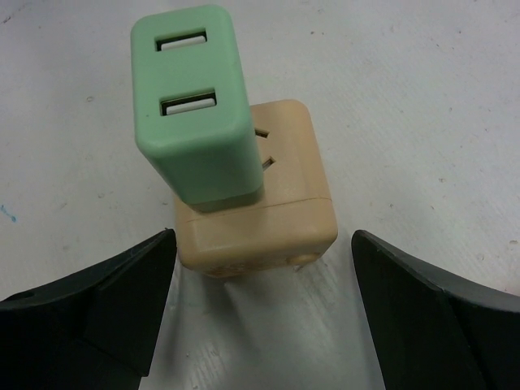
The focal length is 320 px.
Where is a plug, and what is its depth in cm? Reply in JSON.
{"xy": [192, 113], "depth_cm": 6.8}
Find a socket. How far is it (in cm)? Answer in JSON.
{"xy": [289, 227], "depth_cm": 10.6}
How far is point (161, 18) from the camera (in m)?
0.078
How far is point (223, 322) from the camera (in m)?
0.150
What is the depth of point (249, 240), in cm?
10.5
